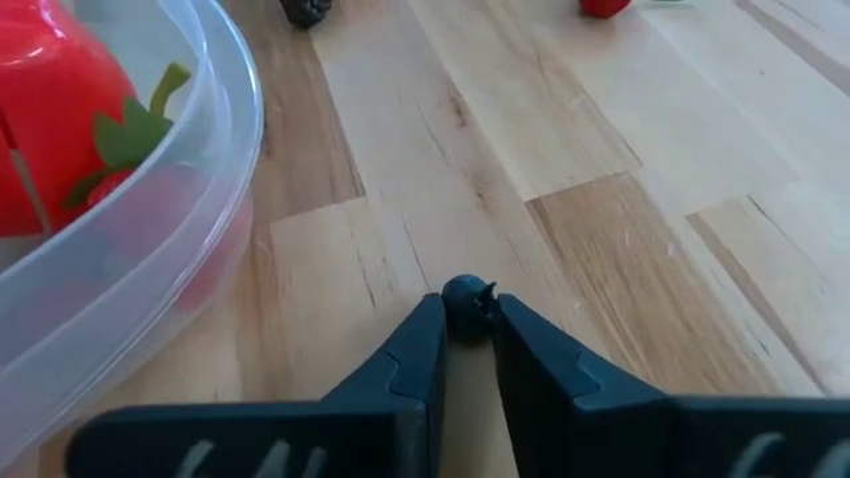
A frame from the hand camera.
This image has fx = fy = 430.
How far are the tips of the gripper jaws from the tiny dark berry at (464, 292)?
7 mm
